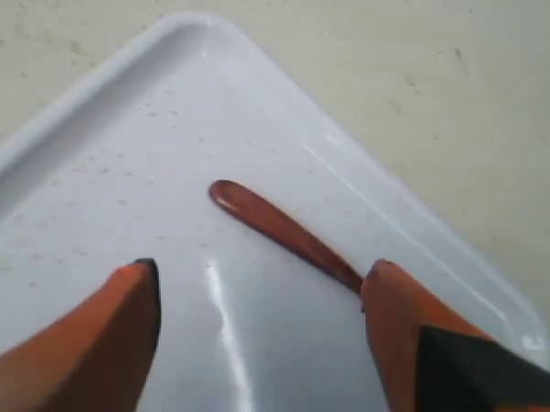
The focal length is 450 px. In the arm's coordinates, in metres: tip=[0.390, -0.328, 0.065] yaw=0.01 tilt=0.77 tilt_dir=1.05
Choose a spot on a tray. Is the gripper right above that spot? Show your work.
Tray: at (96, 187)
Where the gripper would land: (188, 296)
Offset right in the picture ~ -0.038 m
Offset up in the picture ~ 0.040 m
Picture right, in the arm's axes = (cos(yaw), sin(yaw)) = (cos(0.01), sin(0.01)) = (1.000, 0.010)
Picture up, in the arm's axes = (-sin(yaw), cos(yaw)) = (-0.010, 1.000)
Move = offset right * picture right + offset up * picture up = -0.038 * (1.000, 0.010) + 0.040 * (-0.010, 1.000) = (-0.038, 0.040) m
Target = tip + move = (0.390, -0.328) + (-0.038, 0.040) = (0.352, -0.288) m
Distance to move = sqrt((-0.038)**2 + 0.040**2) = 0.055 m
Lined up (within 0.02 m)? 0.055 >= 0.02, so no
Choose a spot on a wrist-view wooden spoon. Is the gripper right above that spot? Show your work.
Wrist-view wooden spoon: at (231, 196)
Where the gripper would land: (188, 296)
Offset right in the picture ~ 0.014 m
Offset up in the picture ~ 0.040 m
Picture right, in the arm's axes = (cos(yaw), sin(yaw)) = (cos(0.01), sin(0.01)) = (1.000, 0.010)
Picture up, in the arm's axes = (-sin(yaw), cos(yaw)) = (-0.010, 1.000)
Move = offset right * picture right + offset up * picture up = 0.014 * (1.000, 0.010) + 0.040 * (-0.010, 1.000) = (0.014, 0.040) m
Target = tip + move = (0.390, -0.328) + (0.014, 0.040) = (0.404, -0.288) m
Distance to move = sqrt(0.014**2 + 0.040**2) = 0.042 m
Lined up (within 0.02 m)? 0.042 >= 0.02, so no
